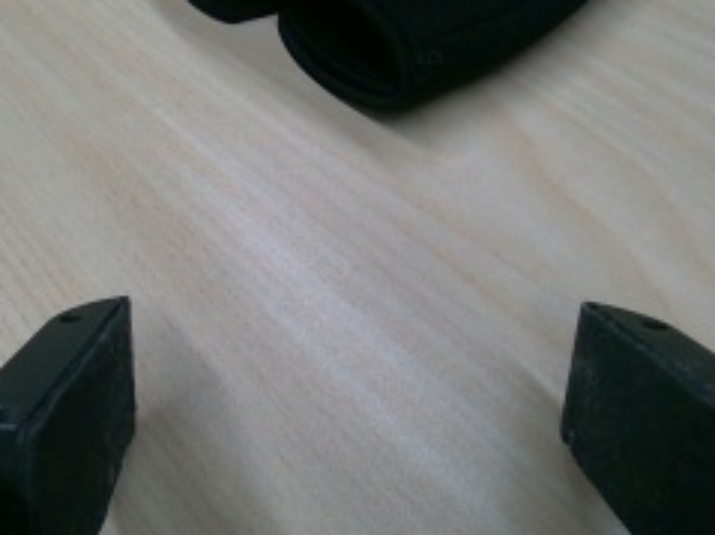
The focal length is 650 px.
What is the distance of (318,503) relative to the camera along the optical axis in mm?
98

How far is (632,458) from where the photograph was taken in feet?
0.26

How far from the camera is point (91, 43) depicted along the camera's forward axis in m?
0.15

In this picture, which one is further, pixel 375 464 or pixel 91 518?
pixel 375 464

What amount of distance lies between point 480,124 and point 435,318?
0.05m

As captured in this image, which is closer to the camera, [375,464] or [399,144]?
[375,464]

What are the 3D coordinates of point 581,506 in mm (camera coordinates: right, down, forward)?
(34, 37, 102)

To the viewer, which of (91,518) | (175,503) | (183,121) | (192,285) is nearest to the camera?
(91,518)

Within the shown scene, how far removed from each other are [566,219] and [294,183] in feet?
0.18

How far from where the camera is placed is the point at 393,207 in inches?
5.11

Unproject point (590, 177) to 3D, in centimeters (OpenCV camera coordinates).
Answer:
(4.7, -1.8, 13.8)

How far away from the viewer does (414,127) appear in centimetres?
14.2

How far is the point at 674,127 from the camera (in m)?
0.15

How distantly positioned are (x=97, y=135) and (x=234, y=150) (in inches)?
1.16

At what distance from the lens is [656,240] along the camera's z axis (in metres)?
0.13

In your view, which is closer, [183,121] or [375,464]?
[375,464]

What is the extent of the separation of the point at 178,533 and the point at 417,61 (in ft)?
0.31

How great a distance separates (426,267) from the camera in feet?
0.40

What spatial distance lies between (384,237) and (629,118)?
64 mm

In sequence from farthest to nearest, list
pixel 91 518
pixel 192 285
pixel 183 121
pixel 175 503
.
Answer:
pixel 183 121, pixel 192 285, pixel 175 503, pixel 91 518

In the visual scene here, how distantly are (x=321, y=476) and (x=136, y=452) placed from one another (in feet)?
0.10

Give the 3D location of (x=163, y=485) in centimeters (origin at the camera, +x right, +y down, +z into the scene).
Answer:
(-3.0, 3.4, 9.7)

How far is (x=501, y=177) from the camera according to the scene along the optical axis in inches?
5.37
